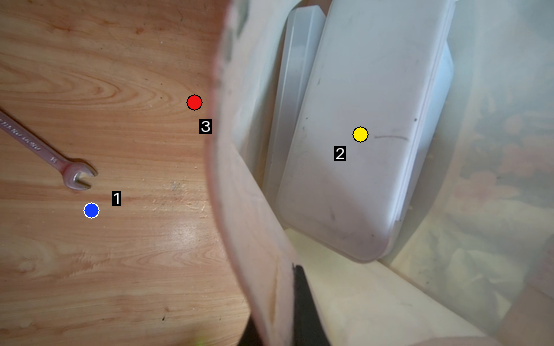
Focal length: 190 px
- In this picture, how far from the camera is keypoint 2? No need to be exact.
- The camera is 132 mm from keypoint 2.
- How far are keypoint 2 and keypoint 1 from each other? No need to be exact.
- About 312 mm apart.
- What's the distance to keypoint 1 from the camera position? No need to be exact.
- Roughly 237 mm.
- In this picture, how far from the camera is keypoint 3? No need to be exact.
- About 250 mm from the camera.
